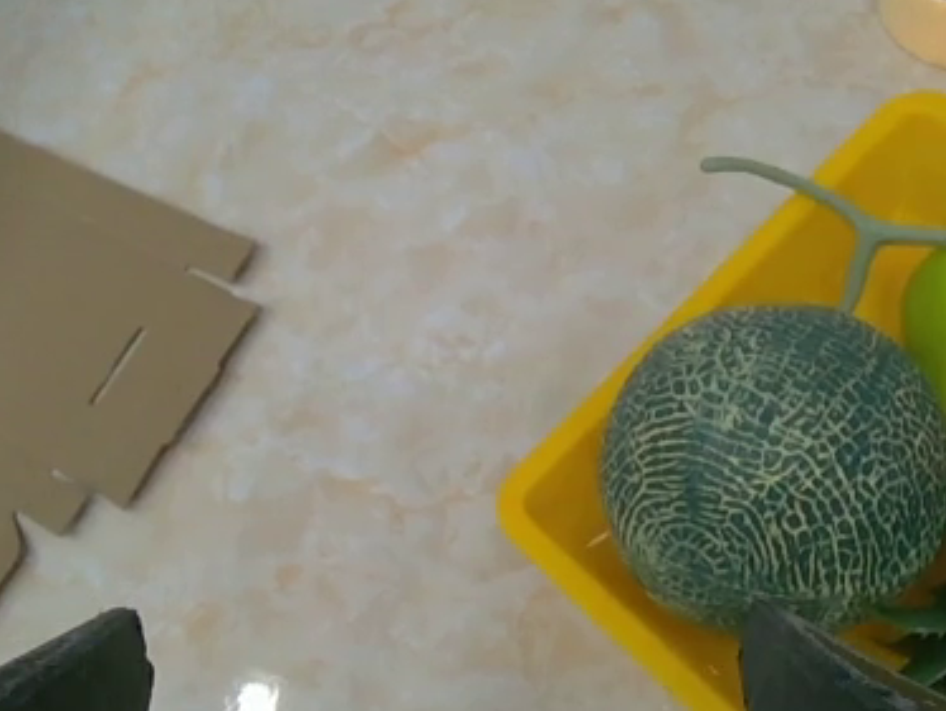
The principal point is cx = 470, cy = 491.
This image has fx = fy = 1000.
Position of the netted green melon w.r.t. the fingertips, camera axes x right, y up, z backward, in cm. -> [9.5, 2.8, -14.7]
